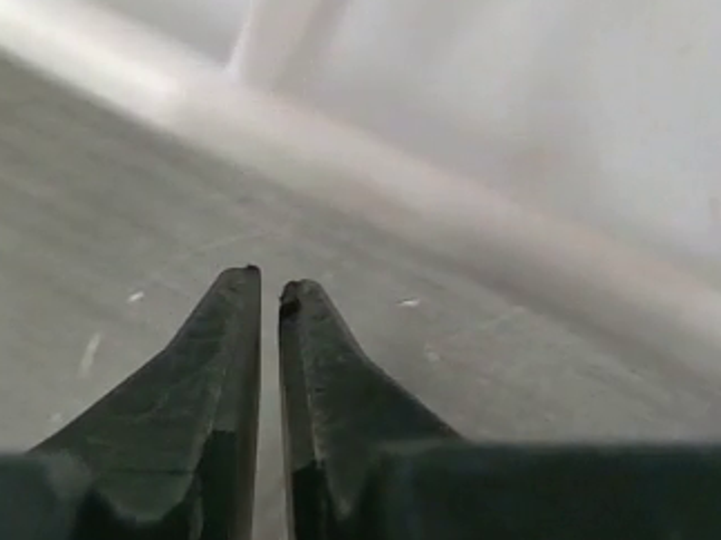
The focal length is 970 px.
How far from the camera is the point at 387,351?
30.6cm

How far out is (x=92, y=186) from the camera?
0.997 ft

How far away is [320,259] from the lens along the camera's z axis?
303 millimetres

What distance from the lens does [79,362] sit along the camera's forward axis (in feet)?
1.02

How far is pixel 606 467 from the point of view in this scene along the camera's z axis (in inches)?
1.40

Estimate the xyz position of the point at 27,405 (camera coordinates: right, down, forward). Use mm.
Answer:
(-110, 44, 316)

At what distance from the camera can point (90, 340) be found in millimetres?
311

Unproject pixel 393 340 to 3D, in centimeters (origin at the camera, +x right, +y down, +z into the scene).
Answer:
(1.0, 2.1, 30.5)

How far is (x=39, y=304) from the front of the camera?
12.23 inches

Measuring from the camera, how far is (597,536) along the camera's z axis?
0.03 m

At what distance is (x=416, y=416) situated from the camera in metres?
0.09

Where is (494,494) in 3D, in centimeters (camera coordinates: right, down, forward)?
(0.5, 0.8, 3.5)
